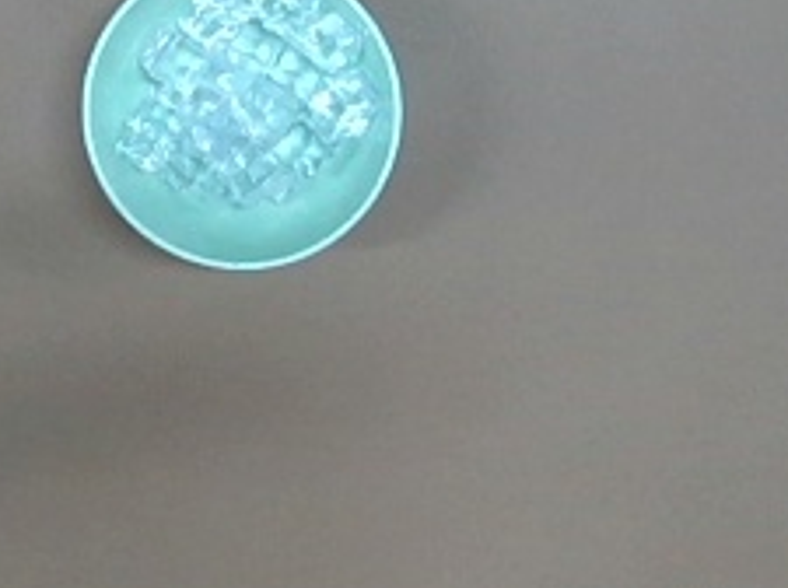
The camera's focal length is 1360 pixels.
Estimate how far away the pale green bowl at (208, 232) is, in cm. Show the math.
Actual size ≈ 13.5 cm
Opposite edges: (85, 110), (401, 110)
Size in pixels = 401 - 85 = 316 px
Depth = focal length · actual size / size in pixels = 1360 · 13.5 / 316 = 58.1 cm
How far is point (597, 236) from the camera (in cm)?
62.8
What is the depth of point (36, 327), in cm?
63.1
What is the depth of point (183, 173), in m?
0.596
